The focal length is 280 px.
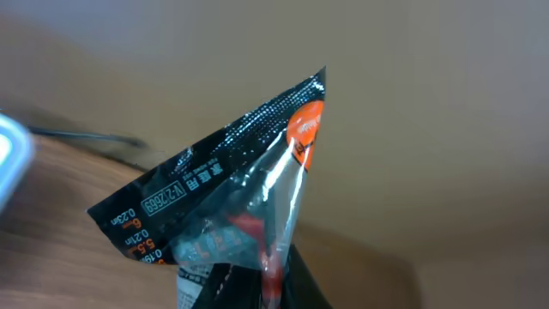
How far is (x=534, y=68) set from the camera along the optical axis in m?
0.23

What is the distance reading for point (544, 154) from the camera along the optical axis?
321 mm

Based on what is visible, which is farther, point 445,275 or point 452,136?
point 445,275

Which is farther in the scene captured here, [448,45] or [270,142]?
[448,45]

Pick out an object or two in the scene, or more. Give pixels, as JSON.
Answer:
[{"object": "packet", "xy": [232, 206]}]

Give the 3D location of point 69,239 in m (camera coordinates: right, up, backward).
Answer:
(-0.196, -0.083, -0.267)

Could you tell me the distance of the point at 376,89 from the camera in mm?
245

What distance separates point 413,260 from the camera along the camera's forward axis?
0.66 meters

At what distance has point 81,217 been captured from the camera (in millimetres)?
281

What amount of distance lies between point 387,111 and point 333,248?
0.32 meters

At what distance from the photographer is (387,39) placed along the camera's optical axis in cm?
20.5

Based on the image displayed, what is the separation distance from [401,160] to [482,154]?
9.2 cm

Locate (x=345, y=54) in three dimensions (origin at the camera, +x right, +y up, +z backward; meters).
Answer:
(0.057, 0.077, -0.217)

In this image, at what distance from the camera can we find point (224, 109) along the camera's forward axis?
268mm

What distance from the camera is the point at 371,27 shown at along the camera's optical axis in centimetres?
19.8

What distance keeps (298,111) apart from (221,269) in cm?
4.8

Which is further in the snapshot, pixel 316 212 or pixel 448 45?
pixel 316 212

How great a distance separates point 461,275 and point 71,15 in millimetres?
769
